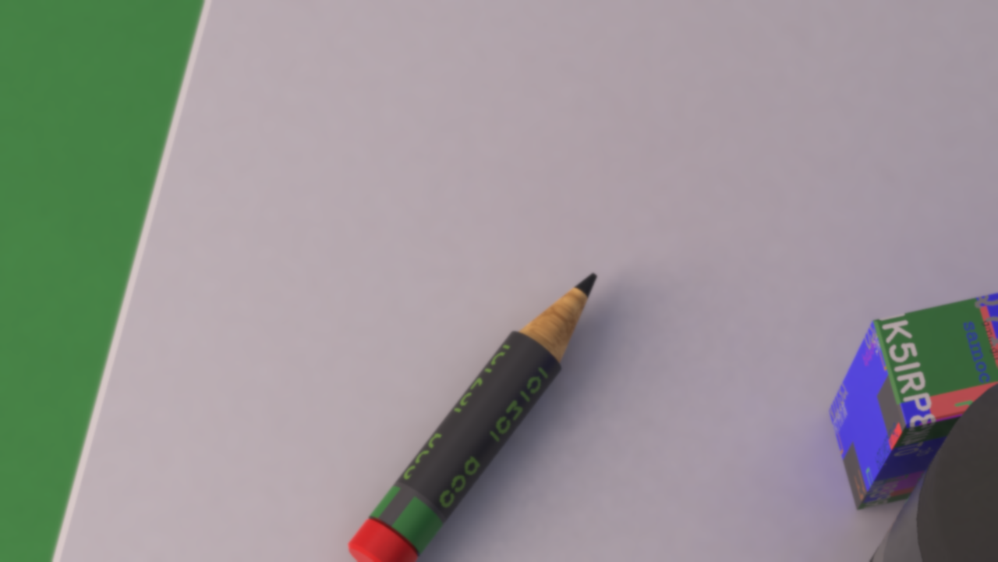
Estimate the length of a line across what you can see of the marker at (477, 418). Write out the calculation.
Real span ≈ 1.5 cm
Edges: (457, 402), (506, 441)
Span in the image = sqrt((506 - 457)^2 + (441 - 402)^2) = 63 px
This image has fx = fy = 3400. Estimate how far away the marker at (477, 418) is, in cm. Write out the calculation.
Distance = focal length * real span / span in the image = 3400 * 1.5 / 63 = 81.0 cm
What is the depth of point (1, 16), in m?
1.73
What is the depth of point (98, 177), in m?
1.70
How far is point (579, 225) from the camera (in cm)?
86.5
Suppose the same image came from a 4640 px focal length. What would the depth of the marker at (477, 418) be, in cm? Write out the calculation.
Distance = focal length * real span / span in the image = 4640 * 1.5 / 63 = 110.5 cm
